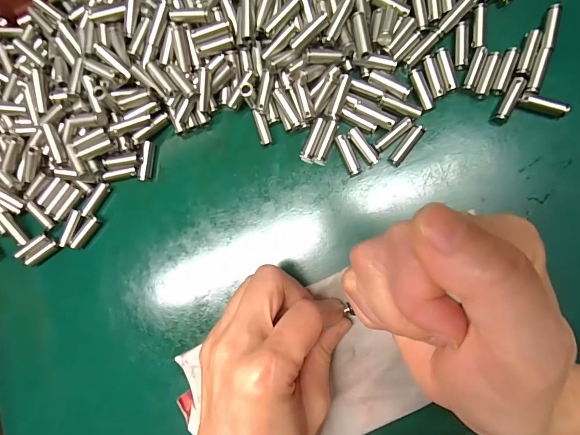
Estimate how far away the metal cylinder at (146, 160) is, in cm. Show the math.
Endpoints: (150, 141), (144, 181)
Actual size ≈ 2.6 cm
Size in the image = sqrt((150 - 144)^2 + (181 - 141)^2) = 40 px
Focal length ≈ 360 px
Depth = focal length * actual size / size in the image = 360 * 2.6 / 40 = 23.4 cm
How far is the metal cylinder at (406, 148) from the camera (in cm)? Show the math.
Endpoints: (421, 126), (391, 164)
Actual size ≈ 2.8 cm
Size in the image = sqrt((421 - 391)^2 + (164 - 126)^2) = 48 px
Depth = focal length * actual size / size in the image = 360 * 2.8 / 48 = 21.0 cm
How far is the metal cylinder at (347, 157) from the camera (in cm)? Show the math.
Endpoints: (339, 134), (356, 175)
Actual size ≈ 2.6 cm
Size in the image = sqrt((356 - 339)^2 + (175 - 134)^2) = 44 px
Depth = focal length * actual size / size in the image = 360 * 2.6 / 44 = 21.3 cm
